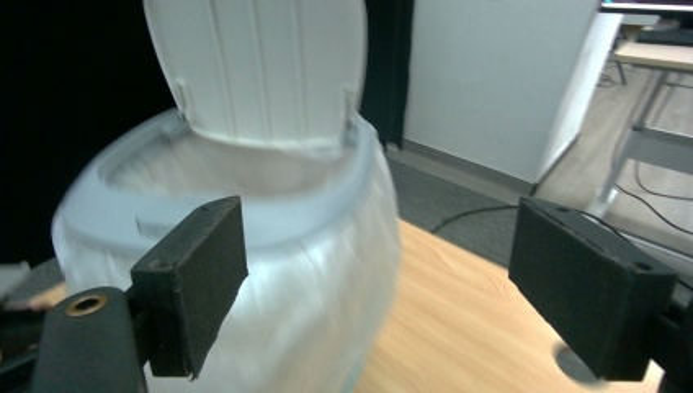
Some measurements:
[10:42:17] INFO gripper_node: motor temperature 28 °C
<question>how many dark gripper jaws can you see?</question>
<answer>two</answer>
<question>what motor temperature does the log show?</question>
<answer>28 °C</answer>
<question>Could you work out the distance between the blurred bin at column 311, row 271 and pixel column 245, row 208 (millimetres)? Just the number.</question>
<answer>47</answer>
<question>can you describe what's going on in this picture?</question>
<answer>a gripper with two dark jaws is held open over a light wood surface, next to a blurry white bin with its lid up. behind it there's a white wall, some grey flooring with cables, and part of a desk in the top right corner.</answer>
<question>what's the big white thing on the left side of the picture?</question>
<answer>a bin with its lid open</answer>
